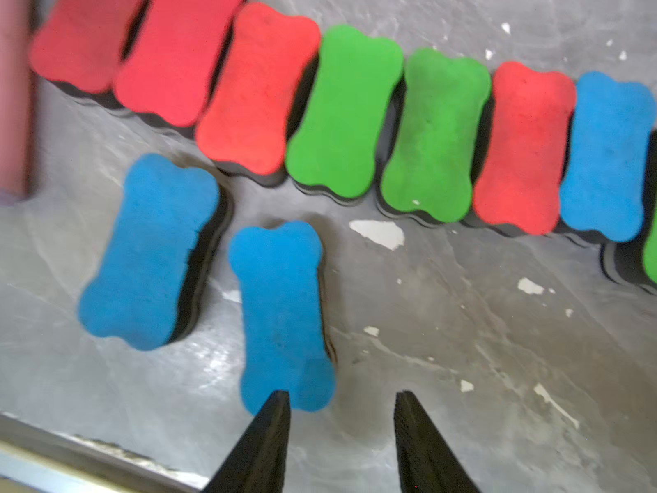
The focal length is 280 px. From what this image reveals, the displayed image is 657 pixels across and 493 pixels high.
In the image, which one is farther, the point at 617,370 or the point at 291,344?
the point at 617,370

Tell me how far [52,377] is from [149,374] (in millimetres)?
43

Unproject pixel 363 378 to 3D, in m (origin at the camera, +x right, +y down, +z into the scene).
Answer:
(0.017, 0.058, 0.128)

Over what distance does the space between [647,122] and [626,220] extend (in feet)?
0.148

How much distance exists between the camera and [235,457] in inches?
2.65

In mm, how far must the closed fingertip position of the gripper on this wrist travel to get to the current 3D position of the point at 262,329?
39

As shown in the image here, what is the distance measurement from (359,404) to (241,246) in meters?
0.086

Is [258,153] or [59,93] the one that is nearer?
[258,153]

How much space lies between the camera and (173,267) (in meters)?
0.112

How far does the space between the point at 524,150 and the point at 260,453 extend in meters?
0.142

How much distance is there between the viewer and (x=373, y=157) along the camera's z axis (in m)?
0.119

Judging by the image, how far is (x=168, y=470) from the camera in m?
0.124

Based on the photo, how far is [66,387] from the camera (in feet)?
0.418

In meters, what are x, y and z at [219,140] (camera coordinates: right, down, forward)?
(-0.045, -0.041, 0.117)

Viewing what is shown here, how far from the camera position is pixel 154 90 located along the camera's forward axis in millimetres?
119

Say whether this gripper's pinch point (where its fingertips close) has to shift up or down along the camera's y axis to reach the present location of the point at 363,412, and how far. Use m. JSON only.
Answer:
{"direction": "down", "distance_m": 0.020}

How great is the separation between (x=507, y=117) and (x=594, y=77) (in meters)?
0.048

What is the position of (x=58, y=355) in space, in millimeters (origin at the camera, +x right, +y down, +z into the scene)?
(-122, 46, 129)

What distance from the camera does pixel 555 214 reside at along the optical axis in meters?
0.116

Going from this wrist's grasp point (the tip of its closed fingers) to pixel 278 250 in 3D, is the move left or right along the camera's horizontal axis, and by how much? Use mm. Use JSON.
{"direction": "left", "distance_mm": 24}

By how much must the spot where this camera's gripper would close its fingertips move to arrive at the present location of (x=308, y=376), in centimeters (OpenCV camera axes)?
(-1.1, -0.4, 1.4)

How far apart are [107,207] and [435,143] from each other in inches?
6.02

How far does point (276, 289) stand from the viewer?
0.111 meters

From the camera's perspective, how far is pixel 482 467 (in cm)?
12.5

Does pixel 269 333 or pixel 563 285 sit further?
pixel 563 285
